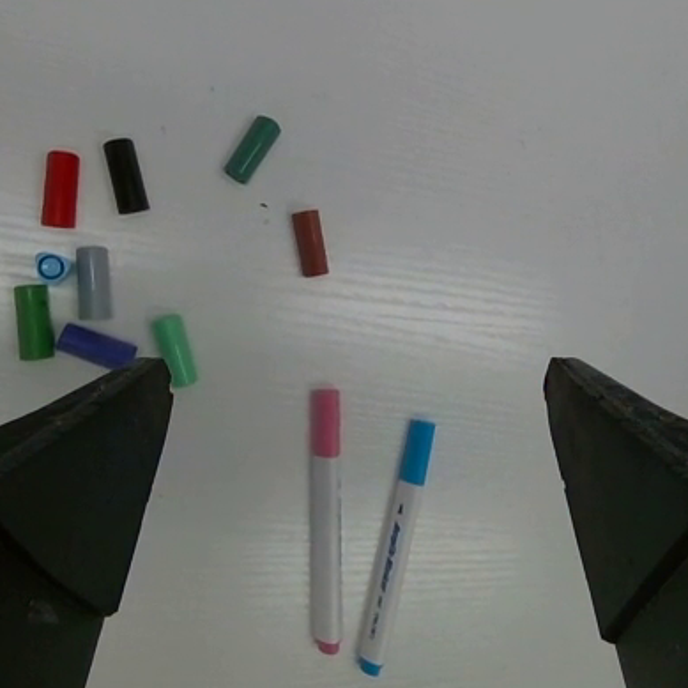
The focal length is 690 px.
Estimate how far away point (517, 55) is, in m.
0.366
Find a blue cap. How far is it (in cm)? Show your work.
Location: (420, 435)
Endpoints: (411, 484), (423, 421)
Apparent size = sqrt((423 - 411)^2 + (484 - 421)^2) = 64 px
True size: about 3.1 cm
Distance from the camera = focal length * true size / apparent size = 690 * 3.1 / 64 = 33.4 cm
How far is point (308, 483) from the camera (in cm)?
32.2
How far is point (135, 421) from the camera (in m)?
0.132
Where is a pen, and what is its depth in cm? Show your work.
Location: (391, 558)
Endpoints: (366, 673), (423, 421)
Apparent size = sqrt((423 - 366)^2 + (673 - 421)^2) = 258 px
True size: about 12.3 cm
Distance from the camera = focal length * true size / apparent size = 690 * 12.3 / 258 = 32.9 cm
